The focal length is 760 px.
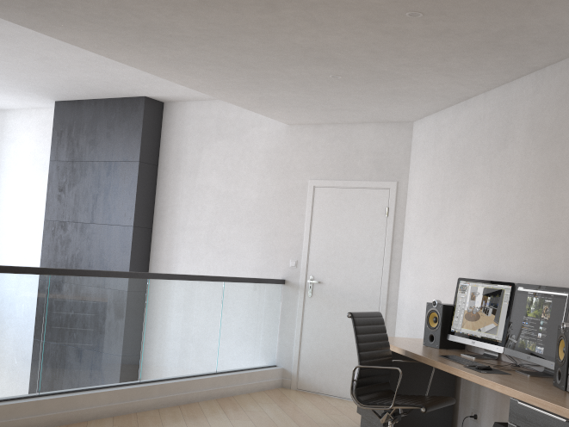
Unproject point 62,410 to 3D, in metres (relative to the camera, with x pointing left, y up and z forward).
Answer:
(1.56, -1.39, 5.31)

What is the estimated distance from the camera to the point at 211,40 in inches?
201

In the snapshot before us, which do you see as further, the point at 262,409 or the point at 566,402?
the point at 262,409

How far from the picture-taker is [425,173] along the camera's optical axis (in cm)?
681

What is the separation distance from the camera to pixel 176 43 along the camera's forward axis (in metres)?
5.26

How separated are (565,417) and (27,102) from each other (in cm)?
814

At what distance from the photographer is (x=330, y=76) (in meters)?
5.77

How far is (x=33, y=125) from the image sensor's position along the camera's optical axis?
10173 mm

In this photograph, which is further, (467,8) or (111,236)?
(111,236)

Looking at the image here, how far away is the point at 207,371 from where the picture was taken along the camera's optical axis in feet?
22.4

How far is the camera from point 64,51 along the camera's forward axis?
6976mm

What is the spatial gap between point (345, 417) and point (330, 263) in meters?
1.65

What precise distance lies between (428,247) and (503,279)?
1.36 m

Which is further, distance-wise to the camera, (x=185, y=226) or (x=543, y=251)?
(x=185, y=226)

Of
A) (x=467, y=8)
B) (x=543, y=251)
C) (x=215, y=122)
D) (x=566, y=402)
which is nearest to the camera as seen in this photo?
(x=566, y=402)

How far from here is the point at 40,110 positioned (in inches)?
398

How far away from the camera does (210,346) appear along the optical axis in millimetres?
6855

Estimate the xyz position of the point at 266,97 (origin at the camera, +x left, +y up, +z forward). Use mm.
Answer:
(159, 1010, 6743)

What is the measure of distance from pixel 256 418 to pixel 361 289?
1839mm

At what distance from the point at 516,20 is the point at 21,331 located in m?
3.66

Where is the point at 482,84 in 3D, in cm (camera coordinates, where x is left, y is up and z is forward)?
(-144, 94, 563)

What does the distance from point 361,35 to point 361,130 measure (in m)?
2.84

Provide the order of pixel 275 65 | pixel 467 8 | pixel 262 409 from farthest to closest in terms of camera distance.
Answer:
pixel 262 409, pixel 275 65, pixel 467 8
